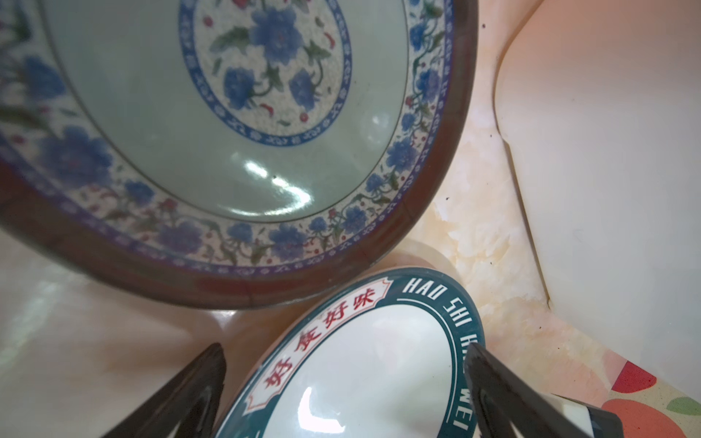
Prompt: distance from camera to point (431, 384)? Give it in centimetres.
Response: Roughly 16.5 centimetres

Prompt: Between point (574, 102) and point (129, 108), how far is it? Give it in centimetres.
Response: Roughly 16.3 centimetres

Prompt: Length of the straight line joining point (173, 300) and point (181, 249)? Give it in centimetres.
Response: Roughly 1.4 centimetres

